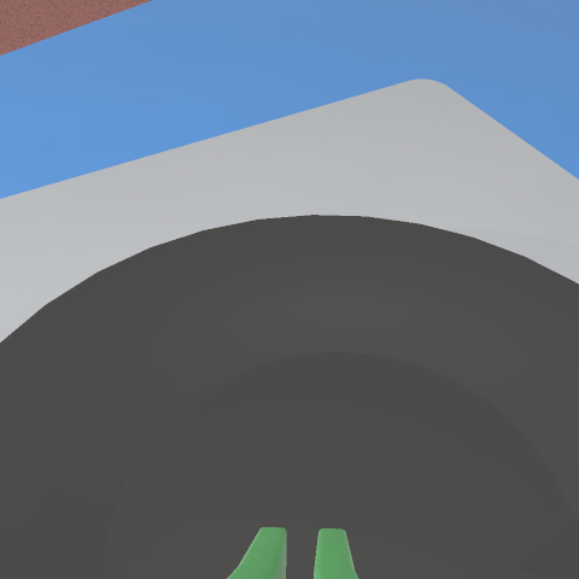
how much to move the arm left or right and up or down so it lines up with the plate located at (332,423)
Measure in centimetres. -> Right by 0.5 cm / up by 1.3 cm
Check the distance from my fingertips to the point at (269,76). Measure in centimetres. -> 28.5 cm
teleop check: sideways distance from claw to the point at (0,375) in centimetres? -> Left by 8.9 cm
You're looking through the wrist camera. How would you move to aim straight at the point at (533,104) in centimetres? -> Right by 10.5 cm / up by 14.0 cm
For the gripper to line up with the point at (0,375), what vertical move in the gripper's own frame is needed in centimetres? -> Up by 3.1 cm
